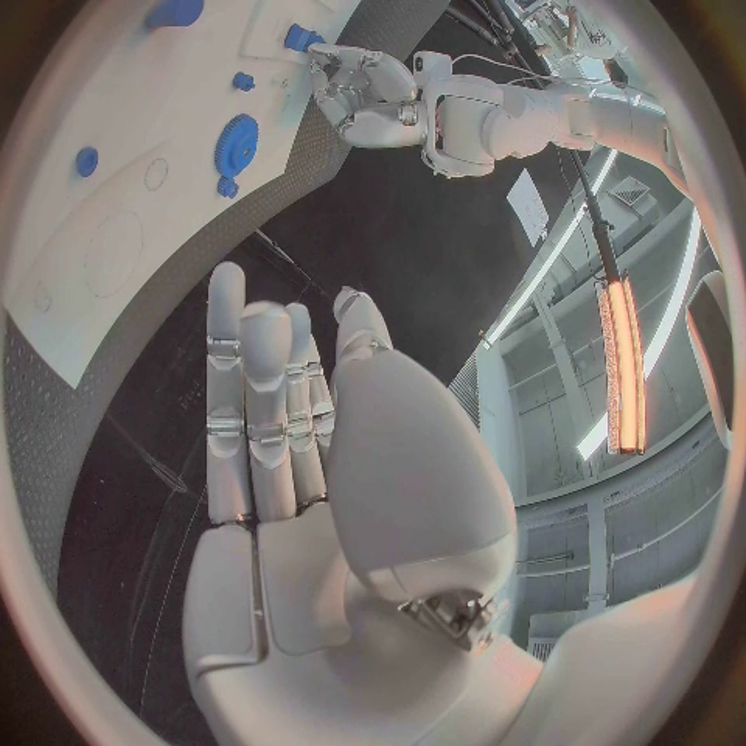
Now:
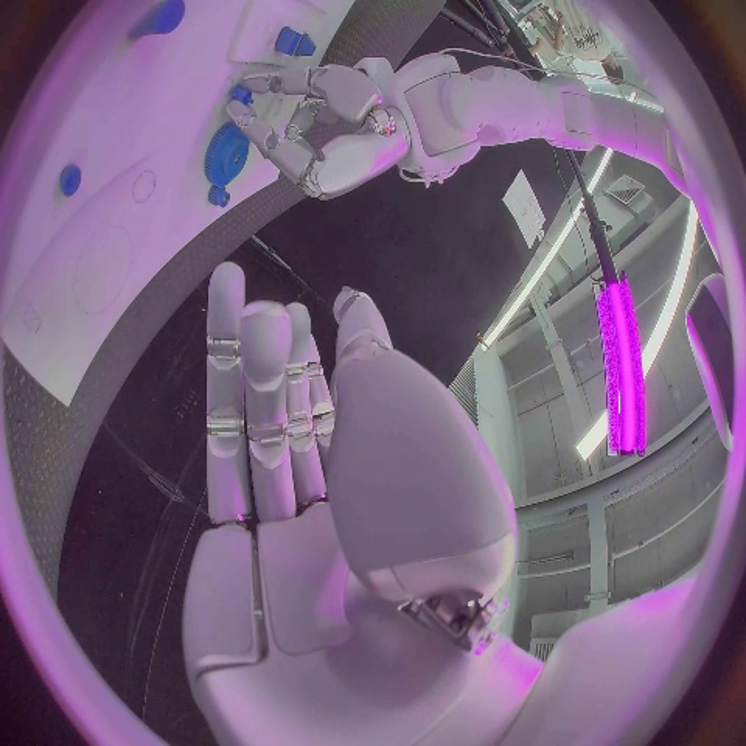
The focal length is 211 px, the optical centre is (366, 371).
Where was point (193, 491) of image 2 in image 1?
[195, 482]
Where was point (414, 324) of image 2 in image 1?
[417, 319]
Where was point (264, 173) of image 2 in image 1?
[272, 166]
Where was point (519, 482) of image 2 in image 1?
[520, 481]
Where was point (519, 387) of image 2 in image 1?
[521, 386]
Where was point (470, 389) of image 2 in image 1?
[472, 386]
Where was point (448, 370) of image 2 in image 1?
[449, 369]
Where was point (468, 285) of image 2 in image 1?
[471, 282]
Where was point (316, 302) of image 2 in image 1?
[319, 297]
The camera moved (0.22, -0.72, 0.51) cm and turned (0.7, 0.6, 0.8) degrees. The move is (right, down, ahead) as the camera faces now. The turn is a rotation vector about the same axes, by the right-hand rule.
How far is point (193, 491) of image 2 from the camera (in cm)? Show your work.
Same point in image 1: (195, 482)
Lens distortion: too large to triangulate
Estimated depth ≈ 50.5 cm
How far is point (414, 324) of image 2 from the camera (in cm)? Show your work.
Same point in image 1: (417, 319)
Lens distortion: too large to triangulate
Estimated depth ≈ 102.0 cm
